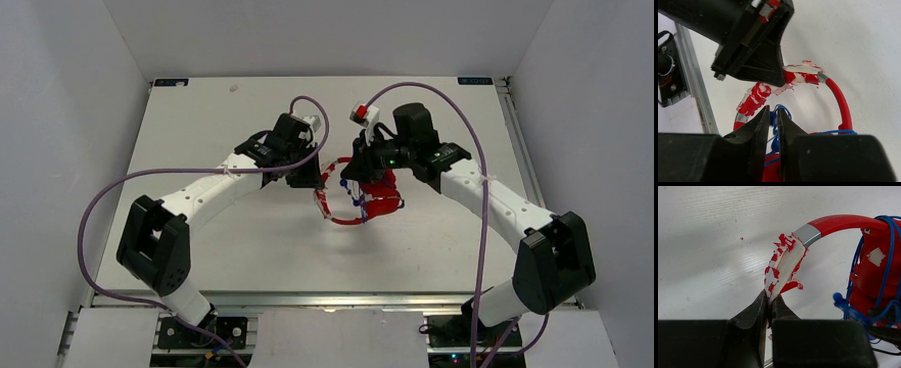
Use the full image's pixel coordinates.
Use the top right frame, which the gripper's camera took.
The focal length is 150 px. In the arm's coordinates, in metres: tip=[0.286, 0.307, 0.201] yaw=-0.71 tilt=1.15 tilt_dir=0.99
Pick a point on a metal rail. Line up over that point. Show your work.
Metal rail: pixel (696, 91)
Spot straight below the gripper: (800, 120)
Error right in the picture ~ -0.299 m
Error up in the picture ~ 0.084 m
Picture right, in the arm's axes = (cos(yaw), sin(yaw)) = (cos(-0.71), sin(-0.71)) = (0.758, -0.652)
Picture up, in the arm's axes = (-sin(yaw), cos(yaw)) = (0.652, 0.758)
Move = error right * picture right + error up * picture up = -0.299 * (0.758, -0.652) + 0.084 * (0.652, 0.758) = (-0.172, 0.259) m
Target = tip + move = (0.286, 0.307) + (-0.172, 0.259) = (0.114, 0.566) m
Distance to move = sqrt((-0.172)**2 + 0.259**2) = 0.311 m
Lined up before the move (within 0.02 m)? 0.311 >= 0.02, so no
